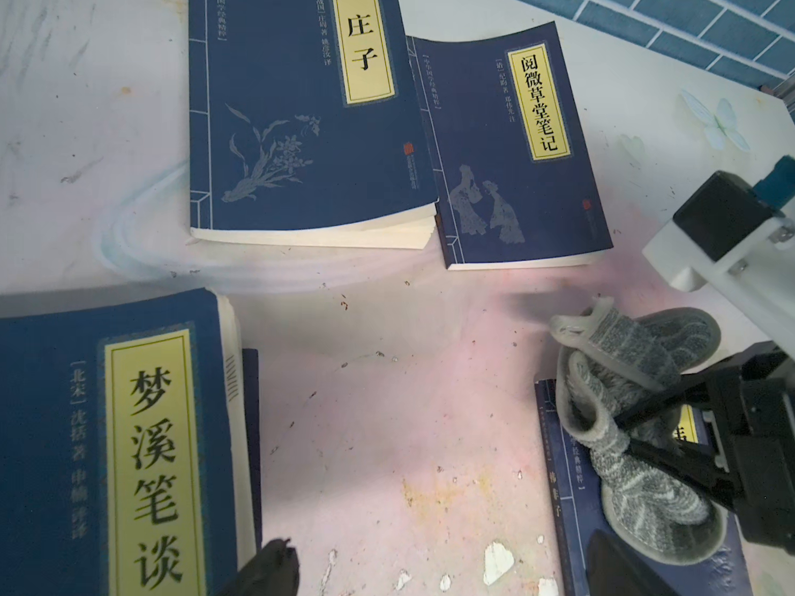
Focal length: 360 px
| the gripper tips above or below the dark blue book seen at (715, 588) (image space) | above |
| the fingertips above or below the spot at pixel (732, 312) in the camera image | below |
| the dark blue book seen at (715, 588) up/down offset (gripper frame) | 6 in down |
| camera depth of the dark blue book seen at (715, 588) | 9 in |
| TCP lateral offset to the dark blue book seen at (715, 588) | 7 in right |
